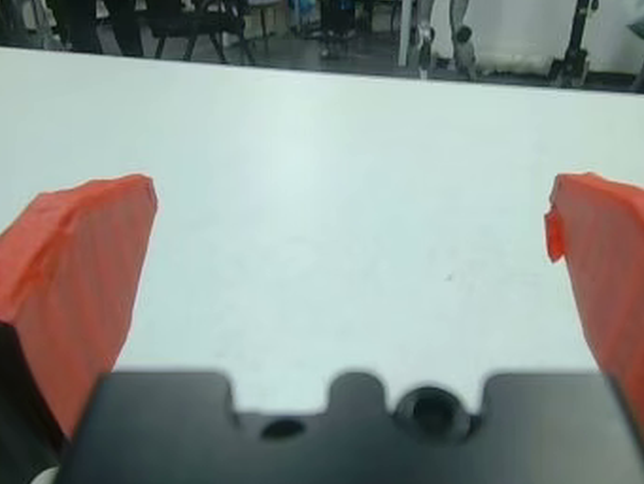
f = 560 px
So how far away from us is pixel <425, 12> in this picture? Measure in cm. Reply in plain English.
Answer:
Depth: 249.5 cm.
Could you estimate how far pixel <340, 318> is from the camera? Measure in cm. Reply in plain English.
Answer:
25.4 cm or so.
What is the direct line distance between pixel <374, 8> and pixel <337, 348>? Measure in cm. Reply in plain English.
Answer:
About 335.5 cm apart.
